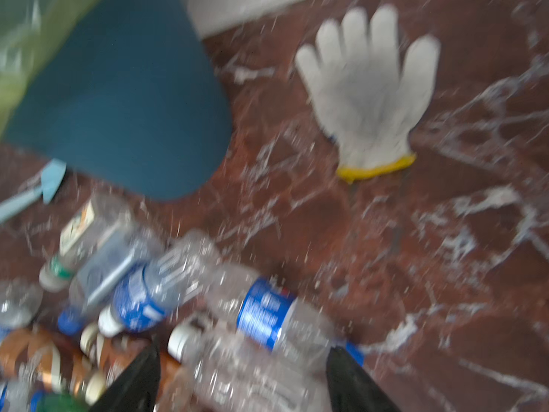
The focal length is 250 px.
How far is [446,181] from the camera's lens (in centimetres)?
28.8

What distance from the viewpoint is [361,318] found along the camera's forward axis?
0.266m

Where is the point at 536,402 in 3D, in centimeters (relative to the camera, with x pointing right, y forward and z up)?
(20.6, 22.7, -14.7)

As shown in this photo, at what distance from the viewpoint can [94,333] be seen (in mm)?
288

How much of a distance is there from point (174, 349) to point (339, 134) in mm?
295

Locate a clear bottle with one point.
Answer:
[251, 379]

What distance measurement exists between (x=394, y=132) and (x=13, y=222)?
25.43 inches

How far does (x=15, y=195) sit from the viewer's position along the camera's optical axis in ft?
1.425

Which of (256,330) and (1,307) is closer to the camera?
(256,330)

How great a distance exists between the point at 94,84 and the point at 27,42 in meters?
0.062

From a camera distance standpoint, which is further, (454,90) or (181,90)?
(454,90)

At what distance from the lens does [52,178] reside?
1.318 feet

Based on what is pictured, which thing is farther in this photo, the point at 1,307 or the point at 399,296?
the point at 1,307

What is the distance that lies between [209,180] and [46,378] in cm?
30.8

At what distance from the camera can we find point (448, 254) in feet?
0.879

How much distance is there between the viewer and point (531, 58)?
1.005 feet

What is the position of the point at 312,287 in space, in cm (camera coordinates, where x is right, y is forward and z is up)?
(3.9, 28.3, -8.4)

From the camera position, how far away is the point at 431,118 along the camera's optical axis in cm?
30.9
